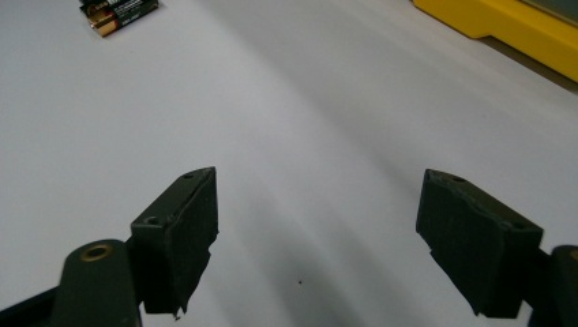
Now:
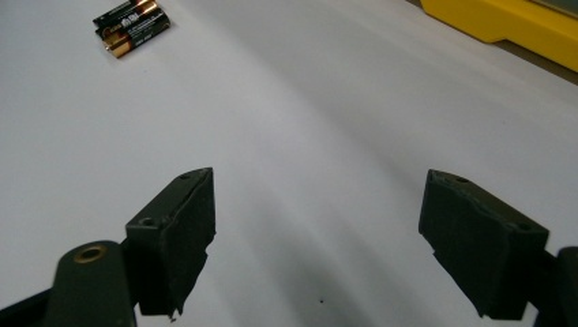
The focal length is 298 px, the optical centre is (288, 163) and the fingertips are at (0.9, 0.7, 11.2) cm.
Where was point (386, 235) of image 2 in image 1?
[381, 234]
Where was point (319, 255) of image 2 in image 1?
[313, 254]
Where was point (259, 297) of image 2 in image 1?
[251, 295]
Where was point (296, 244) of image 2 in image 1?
[290, 243]
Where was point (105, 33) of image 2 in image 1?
[90, 10]
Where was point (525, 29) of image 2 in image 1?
[509, 26]
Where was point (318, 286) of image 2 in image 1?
[311, 285]
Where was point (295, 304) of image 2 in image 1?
[287, 302]
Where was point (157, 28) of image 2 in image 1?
[145, 8]
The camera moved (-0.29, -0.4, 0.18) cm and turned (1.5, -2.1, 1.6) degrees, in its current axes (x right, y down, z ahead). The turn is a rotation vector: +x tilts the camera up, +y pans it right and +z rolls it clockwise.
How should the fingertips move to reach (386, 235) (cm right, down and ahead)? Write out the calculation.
Same point in image 1: (381, 234)
Lens distortion: too large to triangulate
Depth ≈ 13.0 cm
Right of the camera = (x − centre x) × depth ÷ focal length = (386 − 288) × 13.0 ÷ 298 = 4.3 cm
Down from the camera = (y − centre y) × depth ÷ focal length = (235 − 163) × 13.0 ÷ 298 = 3.1 cm
Offset = (right, down, depth) − fingertips = (4.3, 3.1, 13.0) − (0.9, 0.7, 11.2) = (3.4, 2.4, 1.8) cm
Between the fingers? no
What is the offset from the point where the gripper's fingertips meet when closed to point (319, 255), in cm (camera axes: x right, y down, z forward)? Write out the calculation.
Same point in image 1: (313, 254)
Lens distortion: small
With the camera's turn undone = (313, 254) rotated by (-1.5, 2.1, -1.6) degrees = (327, 262)
Shift in x = 327 − 319 = 8 px, too small to triangulate
Depth ≈ 12.9 cm
Right of the camera = (x − centre x) × depth ÷ focal length = (319 − 288) × 12.9 ÷ 298 = 1.3 cm
Down from the camera = (y − centre y) × depth ÷ focal length = (255 − 163) × 12.9 ÷ 298 = 4.0 cm
Offset = (right, down, depth) − fingertips = (1.3, 4.0, 12.9) − (0.9, 0.7, 11.2) = (0.4, 3.3, 1.7) cm
Between the fingers? no
